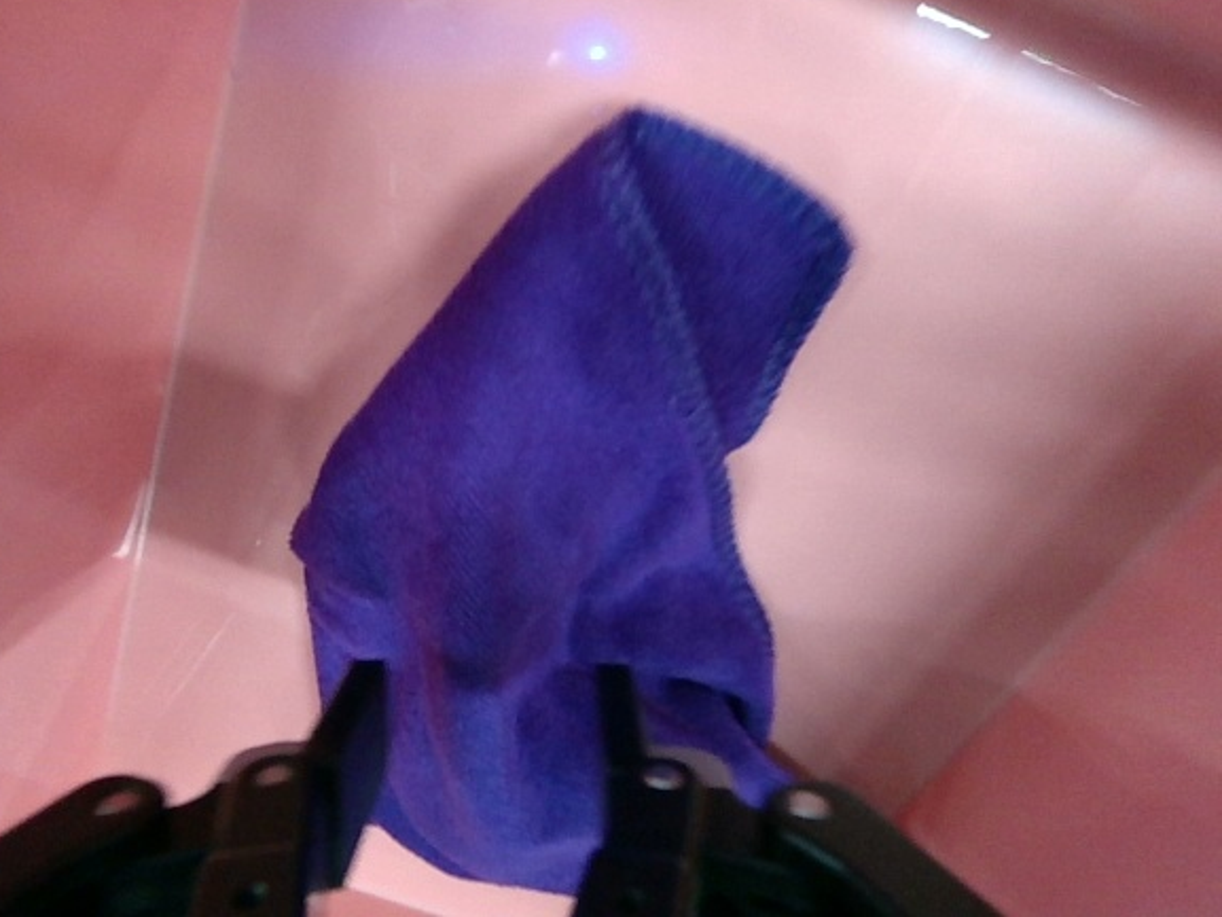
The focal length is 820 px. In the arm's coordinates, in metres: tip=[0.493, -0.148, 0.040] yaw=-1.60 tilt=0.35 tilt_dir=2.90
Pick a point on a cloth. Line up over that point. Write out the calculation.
Cloth: pixel (577, 602)
Spot straight below the gripper: (500, 681)
Gap right in the image ≈ 0.016 m
Gap up in the image ≈ 0.009 m
Image right, in the arm's axes = (cos(yaw), sin(yaw)) = (cos(-1.60), sin(-1.60)) = (-0.029, -1.000)
Image up, in the arm's axes = (-sin(yaw), cos(yaw)) = (1.000, -0.029)
Move = gap right * image right + gap up * image up = 0.016 * (-0.029, -1.000) + 0.009 * (1.000, -0.029) = (0.009, -0.016) m
Target = tip + move = (0.493, -0.148) + (0.009, -0.016) = (0.502, -0.164) m
Length of the move = sqrt(0.009^2 + (-0.016)^2) = 0.018 m
Lined up before moving (within 0.02 m)? 0.018 < 0.02, so yes
